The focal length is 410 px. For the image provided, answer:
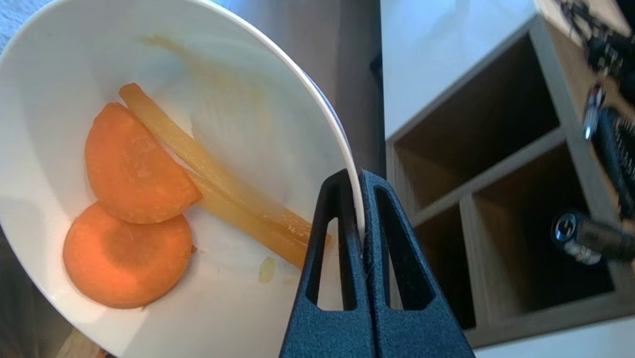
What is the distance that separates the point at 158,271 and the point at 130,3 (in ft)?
0.34

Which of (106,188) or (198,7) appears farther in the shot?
(106,188)

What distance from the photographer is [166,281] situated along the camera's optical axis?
176mm

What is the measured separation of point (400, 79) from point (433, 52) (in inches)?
3.71

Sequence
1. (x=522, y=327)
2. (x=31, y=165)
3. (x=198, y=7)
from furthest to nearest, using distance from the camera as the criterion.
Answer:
(x=522, y=327), (x=31, y=165), (x=198, y=7)

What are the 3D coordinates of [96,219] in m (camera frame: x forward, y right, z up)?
(0.167, -0.091, -0.017)

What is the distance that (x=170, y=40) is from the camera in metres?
0.14

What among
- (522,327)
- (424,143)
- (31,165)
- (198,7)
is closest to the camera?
(198,7)

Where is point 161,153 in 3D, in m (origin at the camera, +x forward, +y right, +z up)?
(0.160, -0.061, 0.010)

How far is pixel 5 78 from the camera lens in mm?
133

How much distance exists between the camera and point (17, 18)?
652 millimetres

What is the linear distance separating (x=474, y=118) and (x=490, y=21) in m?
0.14

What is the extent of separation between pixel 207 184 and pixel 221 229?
0.03m

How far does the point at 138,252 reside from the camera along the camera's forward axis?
0.559 ft

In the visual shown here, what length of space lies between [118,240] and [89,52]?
0.07 m

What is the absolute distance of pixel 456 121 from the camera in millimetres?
676

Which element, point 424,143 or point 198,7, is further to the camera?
point 424,143

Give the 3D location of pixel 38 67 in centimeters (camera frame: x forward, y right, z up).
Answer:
(13.6, -9.1, 3.6)

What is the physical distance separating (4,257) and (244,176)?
197 millimetres

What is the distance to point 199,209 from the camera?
0.596ft

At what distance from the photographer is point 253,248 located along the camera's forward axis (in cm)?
18.1

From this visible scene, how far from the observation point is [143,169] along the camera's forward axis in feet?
0.52

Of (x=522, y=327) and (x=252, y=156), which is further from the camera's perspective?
(x=522, y=327)
